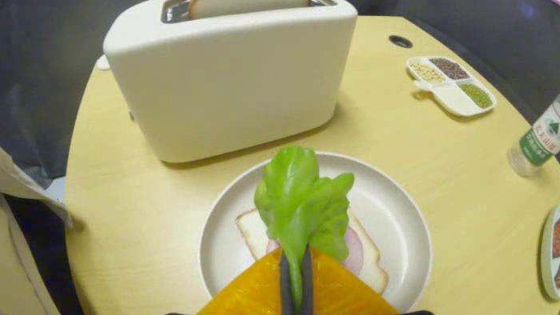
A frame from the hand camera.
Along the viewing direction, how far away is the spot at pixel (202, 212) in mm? 253
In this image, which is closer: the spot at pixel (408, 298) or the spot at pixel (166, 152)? spot at pixel (408, 298)
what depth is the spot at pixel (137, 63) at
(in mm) 151
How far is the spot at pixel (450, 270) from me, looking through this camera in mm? 210
